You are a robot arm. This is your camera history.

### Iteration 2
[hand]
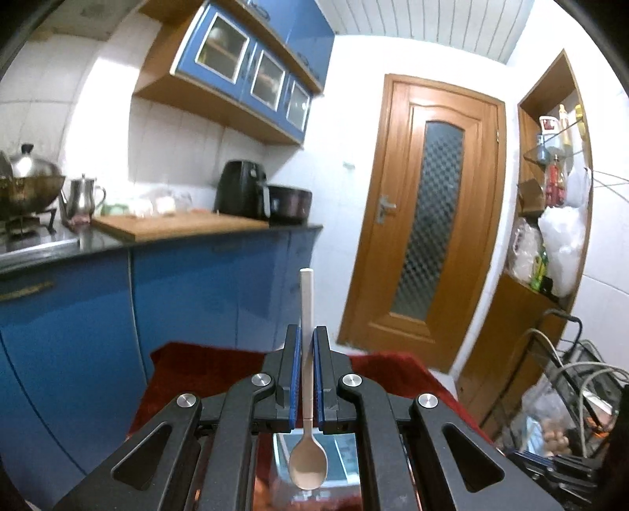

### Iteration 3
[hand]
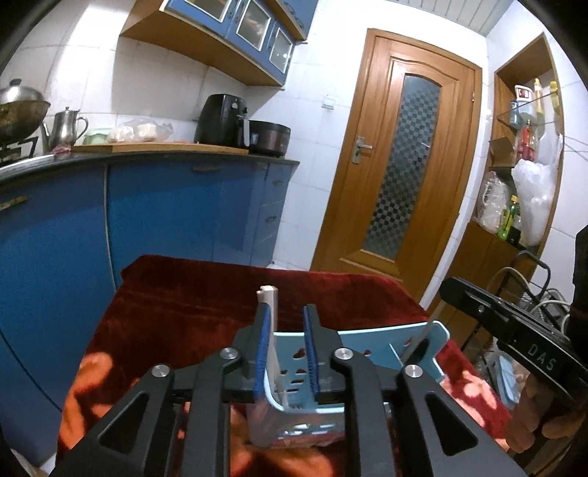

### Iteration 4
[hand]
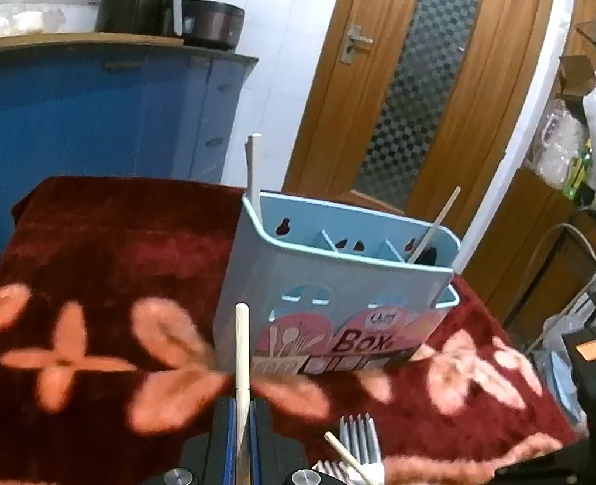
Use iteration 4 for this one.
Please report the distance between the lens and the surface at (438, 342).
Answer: From where the picture was taken, the surface at (438, 342) is about 0.37 metres away.
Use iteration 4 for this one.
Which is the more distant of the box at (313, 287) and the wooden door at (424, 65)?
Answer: Between the box at (313, 287) and the wooden door at (424, 65), the more distant from the lens is the wooden door.
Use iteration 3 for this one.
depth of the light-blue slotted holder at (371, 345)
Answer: The scene depth at the light-blue slotted holder at (371, 345) is 0.18 metres.
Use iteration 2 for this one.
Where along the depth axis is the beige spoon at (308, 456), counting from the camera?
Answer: The picture puts the beige spoon at (308, 456) at a depth of 0.10 metres.
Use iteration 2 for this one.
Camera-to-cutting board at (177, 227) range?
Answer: In camera coordinates, the cutting board at (177, 227) has a depth of 0.57 metres.
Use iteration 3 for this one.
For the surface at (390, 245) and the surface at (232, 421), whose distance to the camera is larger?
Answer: For the surface at (390, 245) versus the surface at (232, 421), the deeper object is the surface at (390, 245).
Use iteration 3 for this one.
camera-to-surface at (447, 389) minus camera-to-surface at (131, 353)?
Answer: The distance from the camera to the surface at (447, 389) exceeds that to the surface at (131, 353) by 0.03 metres.
